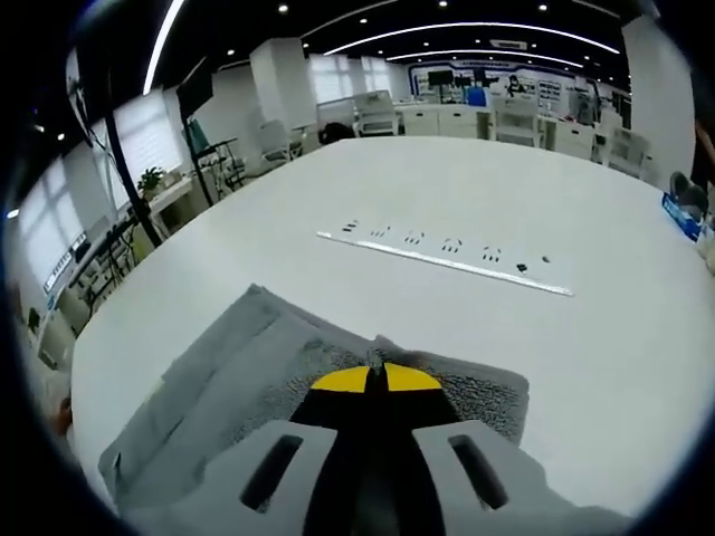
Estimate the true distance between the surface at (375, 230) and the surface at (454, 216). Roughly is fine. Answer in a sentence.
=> It comes to 10 centimeters.
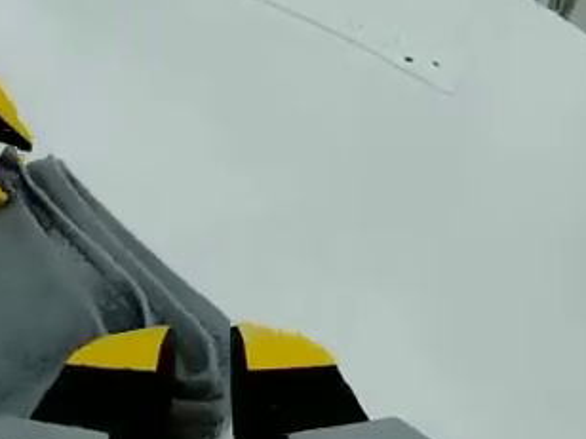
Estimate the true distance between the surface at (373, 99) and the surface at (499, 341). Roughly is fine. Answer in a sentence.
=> It comes to 21 centimeters.
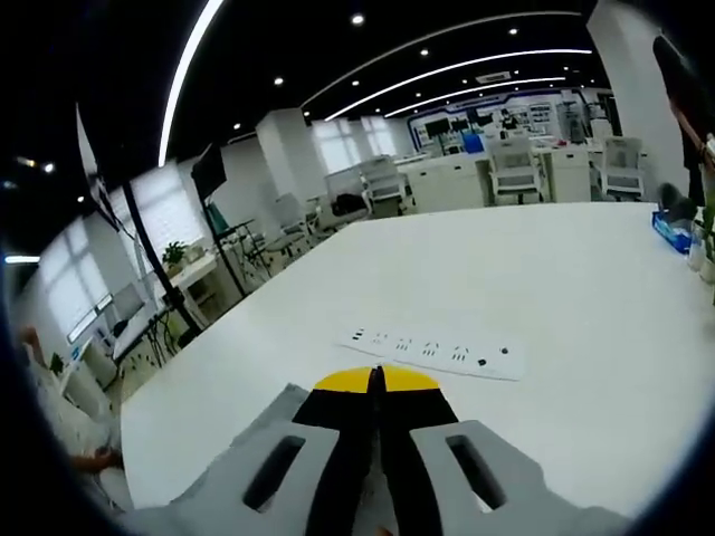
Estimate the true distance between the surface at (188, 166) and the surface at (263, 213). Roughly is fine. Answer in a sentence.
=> It comes to 202 centimeters.
